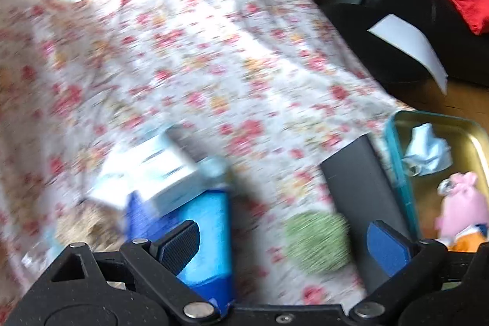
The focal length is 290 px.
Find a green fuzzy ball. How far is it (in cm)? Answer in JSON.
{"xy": [317, 246], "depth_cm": 23.9}
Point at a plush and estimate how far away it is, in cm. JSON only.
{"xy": [463, 207], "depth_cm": 30.6}
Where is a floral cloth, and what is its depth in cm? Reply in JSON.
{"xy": [190, 51], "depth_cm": 40.3}
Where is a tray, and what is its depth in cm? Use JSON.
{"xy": [488, 145], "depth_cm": 39.2}
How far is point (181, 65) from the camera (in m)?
0.385
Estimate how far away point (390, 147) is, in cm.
37.1
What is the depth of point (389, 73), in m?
0.604
